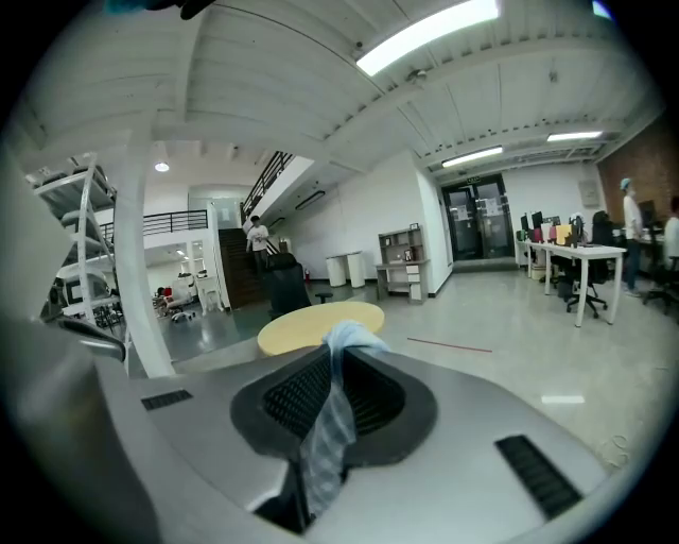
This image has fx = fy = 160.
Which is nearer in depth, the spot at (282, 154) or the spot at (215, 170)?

Of the spot at (282, 154) and the spot at (215, 170), the one in front from the camera's view is the spot at (282, 154).

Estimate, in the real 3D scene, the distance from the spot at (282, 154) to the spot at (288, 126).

Between the spot at (282, 154) and the spot at (288, 126), the distance is 1.95 m.

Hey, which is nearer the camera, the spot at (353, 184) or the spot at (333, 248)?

Between the spot at (353, 184) and the spot at (333, 248), the one closer to the camera is the spot at (353, 184).

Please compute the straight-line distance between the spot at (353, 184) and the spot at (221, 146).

The real-world distance between the spot at (353, 184) and the spot at (221, 146) is approximately 6.07 m.

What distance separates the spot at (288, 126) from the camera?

From where the picture was taken, the spot at (288, 126) is about 1.68 m away.

